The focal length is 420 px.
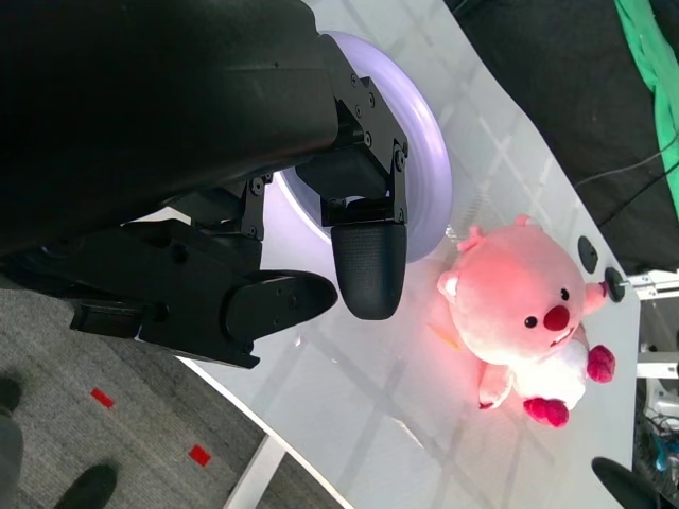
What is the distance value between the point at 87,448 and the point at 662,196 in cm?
118.8

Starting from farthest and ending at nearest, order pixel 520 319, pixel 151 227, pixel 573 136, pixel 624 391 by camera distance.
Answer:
pixel 573 136
pixel 624 391
pixel 520 319
pixel 151 227

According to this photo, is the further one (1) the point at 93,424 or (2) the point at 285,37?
(1) the point at 93,424

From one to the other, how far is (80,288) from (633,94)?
0.928 m

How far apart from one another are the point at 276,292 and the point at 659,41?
38.43 inches

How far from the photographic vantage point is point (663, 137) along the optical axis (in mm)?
761

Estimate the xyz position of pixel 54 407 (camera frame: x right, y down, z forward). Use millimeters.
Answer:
(-516, 273, 739)

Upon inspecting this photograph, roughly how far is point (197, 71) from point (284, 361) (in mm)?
227

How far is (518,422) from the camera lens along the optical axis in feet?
1.395

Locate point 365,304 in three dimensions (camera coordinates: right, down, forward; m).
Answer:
(0.007, 0.018, 0.149)

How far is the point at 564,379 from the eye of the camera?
367mm

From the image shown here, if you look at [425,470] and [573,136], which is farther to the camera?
[573,136]

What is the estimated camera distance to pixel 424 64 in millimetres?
450

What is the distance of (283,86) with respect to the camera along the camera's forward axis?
3.15 inches

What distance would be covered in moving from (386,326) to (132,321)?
268 millimetres

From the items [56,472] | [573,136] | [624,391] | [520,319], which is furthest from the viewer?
[573,136]

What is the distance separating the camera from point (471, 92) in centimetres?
50.4

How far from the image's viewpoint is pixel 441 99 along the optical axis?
458 millimetres

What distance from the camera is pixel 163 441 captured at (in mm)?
840

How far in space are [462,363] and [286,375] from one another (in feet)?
0.622

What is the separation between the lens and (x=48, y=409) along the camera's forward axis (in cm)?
73.3

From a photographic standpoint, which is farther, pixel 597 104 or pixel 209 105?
pixel 597 104

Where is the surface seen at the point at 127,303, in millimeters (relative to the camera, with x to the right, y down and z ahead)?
(-42, 10, 82)
